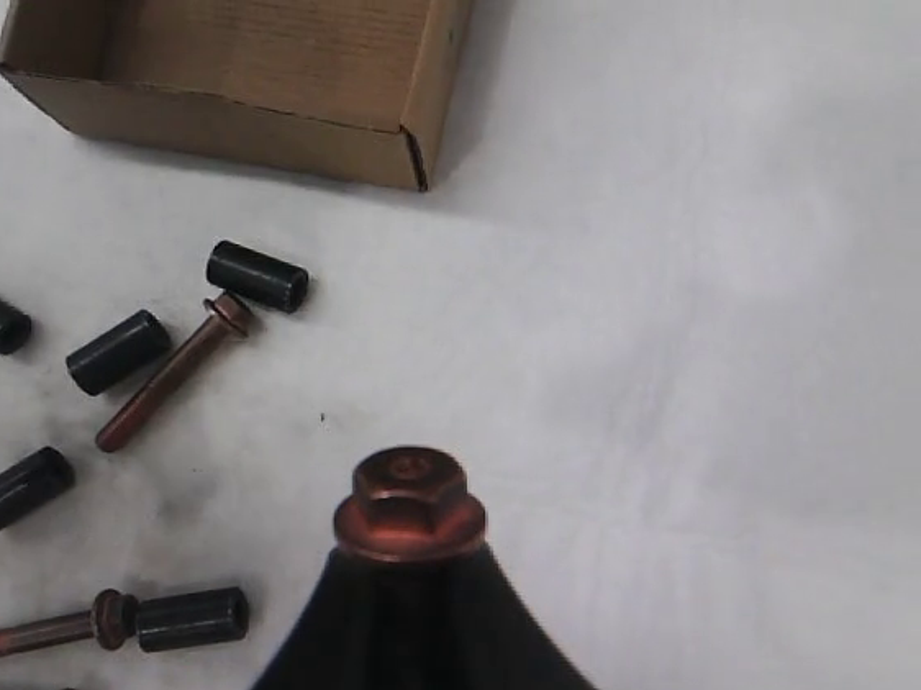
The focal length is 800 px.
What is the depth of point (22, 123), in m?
0.32
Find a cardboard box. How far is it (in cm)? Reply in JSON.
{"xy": [200, 105], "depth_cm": 26.3}
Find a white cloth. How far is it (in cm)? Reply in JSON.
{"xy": [692, 328], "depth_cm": 27.8}
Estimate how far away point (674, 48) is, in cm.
29.4
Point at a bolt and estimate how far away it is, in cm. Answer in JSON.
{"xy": [410, 499], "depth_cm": 9.9}
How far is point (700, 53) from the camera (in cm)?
29.2
